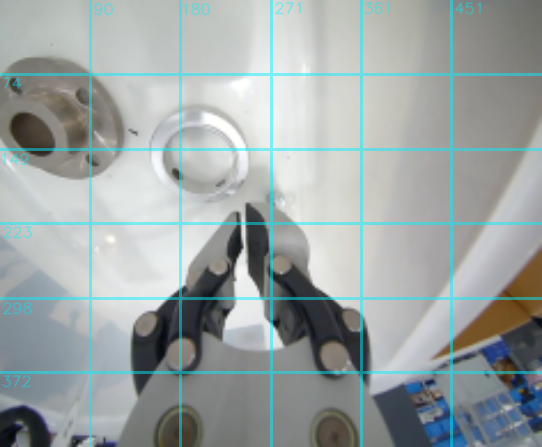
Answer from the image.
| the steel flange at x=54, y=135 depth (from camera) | 8 centimeters |
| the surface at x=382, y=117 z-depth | 11 centimeters |
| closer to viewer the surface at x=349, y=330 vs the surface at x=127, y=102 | the surface at x=349, y=330 |
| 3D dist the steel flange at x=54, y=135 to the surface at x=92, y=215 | 7 centimeters |
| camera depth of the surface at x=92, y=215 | 13 centimeters |
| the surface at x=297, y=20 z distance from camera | 8 centimeters |
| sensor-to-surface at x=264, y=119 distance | 11 centimeters |
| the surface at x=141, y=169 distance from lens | 12 centimeters |
